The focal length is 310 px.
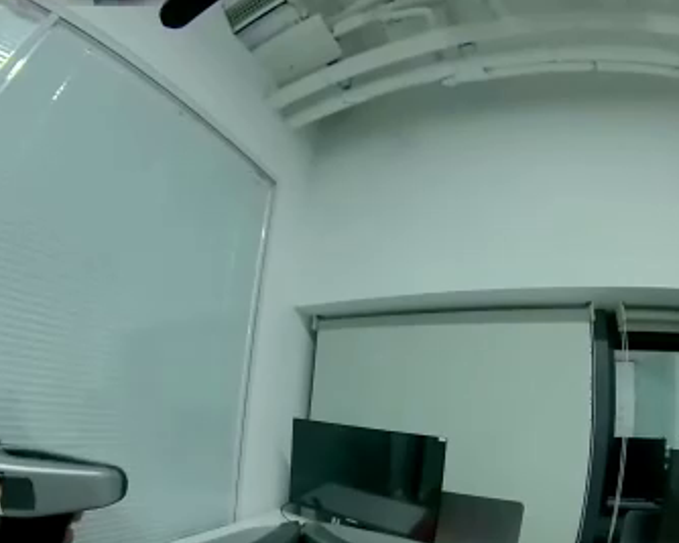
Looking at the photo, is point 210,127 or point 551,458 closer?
point 551,458

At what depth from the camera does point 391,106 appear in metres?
2.008

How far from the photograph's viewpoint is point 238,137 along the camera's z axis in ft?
4.829

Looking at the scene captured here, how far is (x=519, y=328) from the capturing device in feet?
4.169

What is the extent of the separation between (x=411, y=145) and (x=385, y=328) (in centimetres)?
104.1

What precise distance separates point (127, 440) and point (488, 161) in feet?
6.401

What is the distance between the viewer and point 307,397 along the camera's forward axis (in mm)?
1594

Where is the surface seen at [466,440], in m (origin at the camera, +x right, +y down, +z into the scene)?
(0.572, 0.685, 1.151)

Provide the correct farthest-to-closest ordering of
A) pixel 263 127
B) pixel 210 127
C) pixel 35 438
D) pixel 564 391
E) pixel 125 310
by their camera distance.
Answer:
pixel 263 127 → pixel 210 127 → pixel 564 391 → pixel 125 310 → pixel 35 438

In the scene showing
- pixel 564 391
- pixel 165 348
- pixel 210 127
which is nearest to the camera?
pixel 165 348

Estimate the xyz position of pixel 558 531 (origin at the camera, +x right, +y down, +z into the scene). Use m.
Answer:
(0.943, 0.944, 0.825)

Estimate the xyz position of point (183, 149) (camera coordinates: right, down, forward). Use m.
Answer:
(-0.615, -0.536, 1.205)

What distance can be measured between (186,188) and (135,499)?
119.4 cm

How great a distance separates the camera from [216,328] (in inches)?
46.80

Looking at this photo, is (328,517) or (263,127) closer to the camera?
(328,517)

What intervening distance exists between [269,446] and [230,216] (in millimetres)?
1109

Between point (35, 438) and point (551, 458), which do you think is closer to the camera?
point (35, 438)

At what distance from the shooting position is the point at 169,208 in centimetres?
109.8

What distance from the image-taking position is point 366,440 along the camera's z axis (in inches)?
39.05

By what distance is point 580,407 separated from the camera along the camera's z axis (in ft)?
3.367

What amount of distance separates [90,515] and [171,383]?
1.757ft

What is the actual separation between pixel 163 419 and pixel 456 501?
111.2 cm

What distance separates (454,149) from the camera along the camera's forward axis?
5.408 ft
